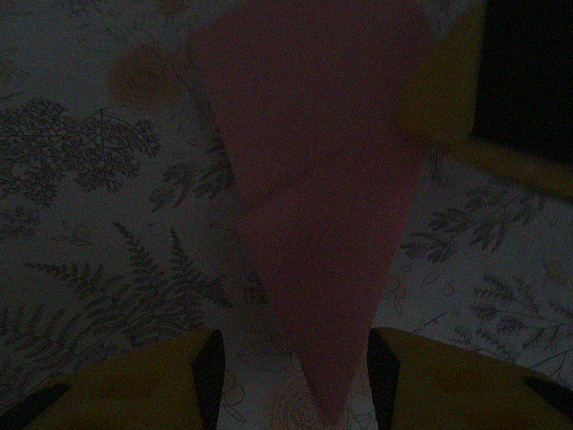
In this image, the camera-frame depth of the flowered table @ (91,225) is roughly 6.8 inches.
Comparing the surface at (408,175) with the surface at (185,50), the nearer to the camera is the surface at (408,175).
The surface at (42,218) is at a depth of 6.7 inches.
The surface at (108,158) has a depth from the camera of 7.1 inches.
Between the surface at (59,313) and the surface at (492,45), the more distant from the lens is the surface at (59,313).
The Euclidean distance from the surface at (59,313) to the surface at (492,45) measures 7.6 inches.
